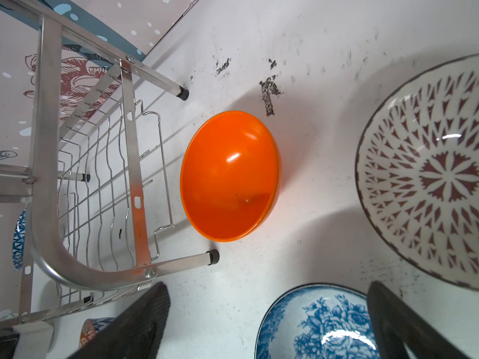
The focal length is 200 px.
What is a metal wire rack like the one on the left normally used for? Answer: Holding or drying dishes
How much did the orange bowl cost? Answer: The photo can't tell me its price.
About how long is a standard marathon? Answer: A standard marathon is about 42.2 kilometres long.
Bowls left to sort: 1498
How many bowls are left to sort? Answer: 1498 bowls
how far the plain orange bowl at <229, 176> from gripper fingers
[centimetres] Digits only. Answer: 14.5
distance left right from fingers to the blue floral bowl at <317, 323>? [centimetres] Answer: right 4.3
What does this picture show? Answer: Several bowls, some plain and some patterned, sit on a scuffed white surface beside a metal wire rack, with dark gripper fingers at the bottom edge.
